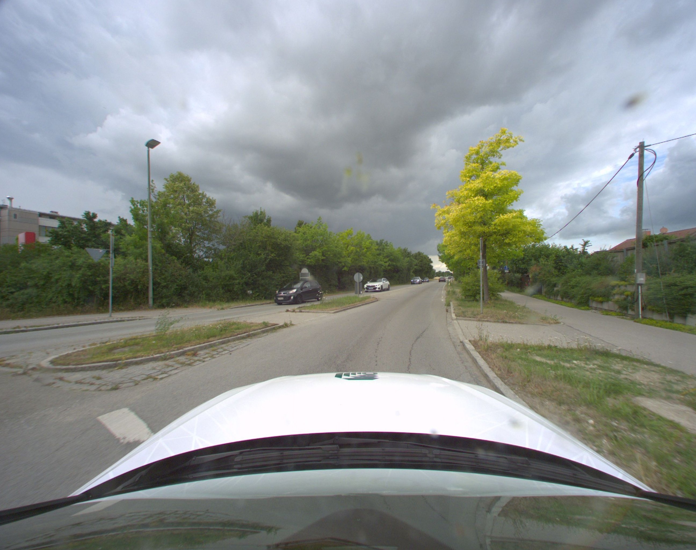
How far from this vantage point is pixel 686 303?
803cm

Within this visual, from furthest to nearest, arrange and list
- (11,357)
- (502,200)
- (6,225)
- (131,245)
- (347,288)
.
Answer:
(6,225)
(347,288)
(131,245)
(502,200)
(11,357)

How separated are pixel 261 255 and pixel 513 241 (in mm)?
15647

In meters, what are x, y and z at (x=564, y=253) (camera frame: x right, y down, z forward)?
(15.79, -1.47, 19.42)

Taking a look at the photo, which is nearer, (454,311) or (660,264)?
(454,311)

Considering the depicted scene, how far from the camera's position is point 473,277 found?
1465cm

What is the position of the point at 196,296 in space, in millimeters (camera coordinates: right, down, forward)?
(-9170, 1350, 15250)

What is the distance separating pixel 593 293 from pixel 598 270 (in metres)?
2.78

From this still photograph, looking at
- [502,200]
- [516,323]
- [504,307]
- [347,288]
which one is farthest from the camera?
[347,288]

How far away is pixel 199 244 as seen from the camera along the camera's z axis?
69.5 feet

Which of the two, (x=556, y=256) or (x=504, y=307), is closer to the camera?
(x=504, y=307)

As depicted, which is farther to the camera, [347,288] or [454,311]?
[347,288]

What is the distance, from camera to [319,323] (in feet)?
25.8

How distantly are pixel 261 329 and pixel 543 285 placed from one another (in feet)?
75.3

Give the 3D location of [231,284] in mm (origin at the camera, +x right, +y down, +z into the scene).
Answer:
(-7507, 683, 16137)

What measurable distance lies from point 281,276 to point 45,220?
59.6 metres

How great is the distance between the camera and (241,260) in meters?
16.9

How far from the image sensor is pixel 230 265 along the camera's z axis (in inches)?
670

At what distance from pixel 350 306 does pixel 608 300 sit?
12.3 m

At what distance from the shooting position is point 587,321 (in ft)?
27.8

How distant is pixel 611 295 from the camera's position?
40.6ft

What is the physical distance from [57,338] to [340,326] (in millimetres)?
7026

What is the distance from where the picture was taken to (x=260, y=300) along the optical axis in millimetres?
17044
